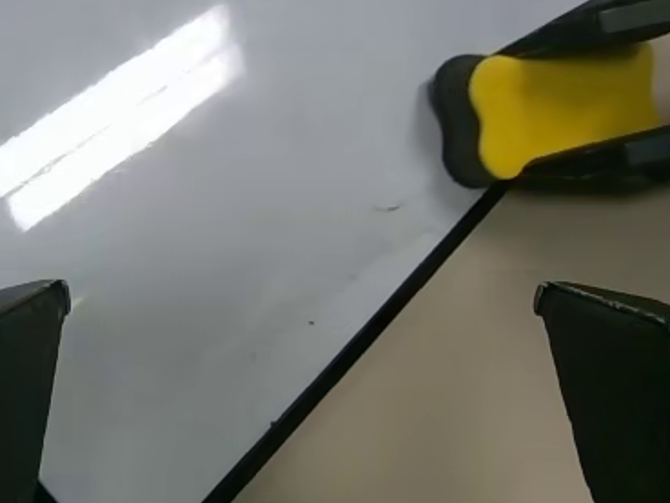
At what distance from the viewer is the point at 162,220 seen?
0.15 meters

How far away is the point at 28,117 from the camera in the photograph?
142mm

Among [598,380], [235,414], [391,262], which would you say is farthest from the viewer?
[391,262]

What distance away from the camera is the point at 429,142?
200 mm

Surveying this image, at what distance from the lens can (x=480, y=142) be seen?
19.0 centimetres

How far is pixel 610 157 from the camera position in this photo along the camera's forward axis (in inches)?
7.53

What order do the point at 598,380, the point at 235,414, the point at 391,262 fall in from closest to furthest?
the point at 598,380 → the point at 235,414 → the point at 391,262

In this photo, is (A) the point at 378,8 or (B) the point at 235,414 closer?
(B) the point at 235,414

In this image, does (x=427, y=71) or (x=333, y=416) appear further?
(x=427, y=71)

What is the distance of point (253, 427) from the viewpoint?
0.505 feet

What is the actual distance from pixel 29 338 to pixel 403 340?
11.1 centimetres

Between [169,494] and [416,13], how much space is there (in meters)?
0.15

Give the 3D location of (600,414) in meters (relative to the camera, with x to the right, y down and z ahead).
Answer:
(0.032, 0.020, 0.093)

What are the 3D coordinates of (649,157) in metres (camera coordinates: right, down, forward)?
(0.079, -0.024, 0.191)

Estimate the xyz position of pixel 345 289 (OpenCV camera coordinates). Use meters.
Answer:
(0.002, 0.009, 0.175)

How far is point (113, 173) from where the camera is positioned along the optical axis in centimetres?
15.0

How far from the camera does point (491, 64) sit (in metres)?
0.19

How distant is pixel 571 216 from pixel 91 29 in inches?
5.54

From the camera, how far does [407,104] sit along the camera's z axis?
7.83 inches

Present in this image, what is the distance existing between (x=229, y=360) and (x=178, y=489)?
29 mm

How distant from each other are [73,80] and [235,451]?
87 millimetres

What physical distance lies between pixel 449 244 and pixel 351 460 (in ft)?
0.21

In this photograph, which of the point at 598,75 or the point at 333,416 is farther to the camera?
the point at 598,75
